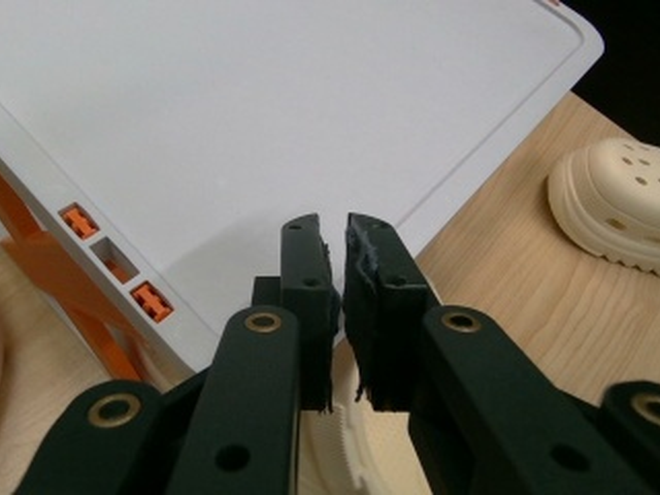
the spot at pixel (x=656, y=275)/the spot at pixel (x=40, y=304) farther from lens:
the spot at pixel (x=656, y=275)
the spot at pixel (x=199, y=328) vs the spot at pixel (x=634, y=236) nearer:
the spot at pixel (x=199, y=328)
3D distance between the spot at pixel (x=634, y=236) and the spot at pixel (x=141, y=205):
40.0 centimetres
which nearer the spot at pixel (x=141, y=205) or the spot at pixel (x=3, y=279):
the spot at pixel (x=141, y=205)
camera range to the spot at pixel (x=520, y=91):
18.2 centimetres
distance the spot at pixel (x=199, y=328) to the spot at pixel (x=40, y=304):
20.4 centimetres
